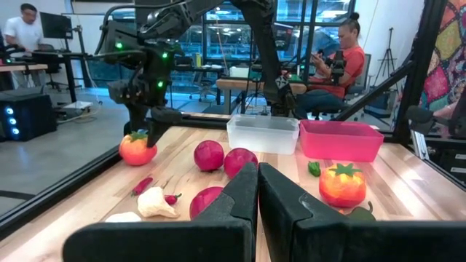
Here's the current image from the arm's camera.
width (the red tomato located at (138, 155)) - 65 mm
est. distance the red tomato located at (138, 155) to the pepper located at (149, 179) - 71 mm
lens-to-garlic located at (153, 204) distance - 352 mm
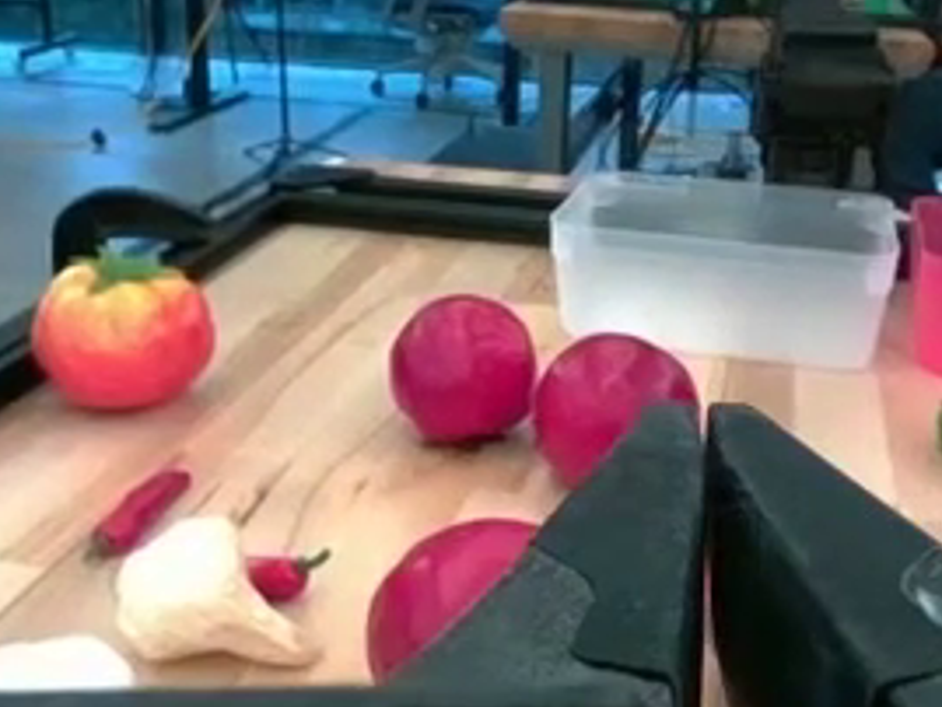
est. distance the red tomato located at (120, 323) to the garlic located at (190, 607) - 184 mm
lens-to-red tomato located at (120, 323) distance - 495 mm
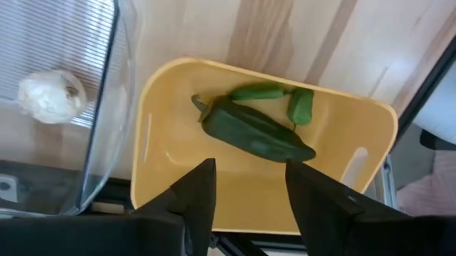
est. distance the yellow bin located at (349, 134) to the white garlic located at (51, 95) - 263 mm
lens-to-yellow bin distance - 232 mm
